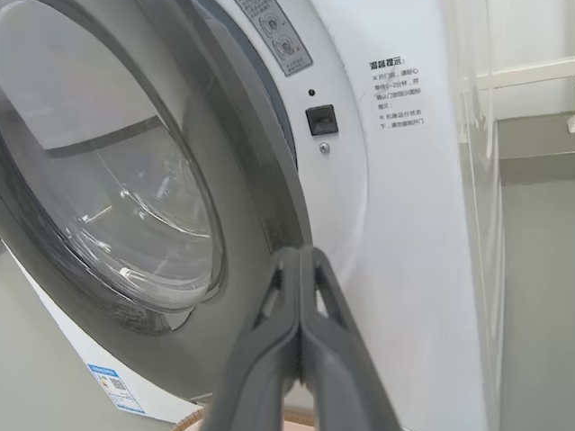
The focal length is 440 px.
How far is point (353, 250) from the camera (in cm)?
39.4
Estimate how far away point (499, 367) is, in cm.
59.3
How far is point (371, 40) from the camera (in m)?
0.29
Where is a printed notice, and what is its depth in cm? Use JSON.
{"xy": [398, 97], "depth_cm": 30.2}
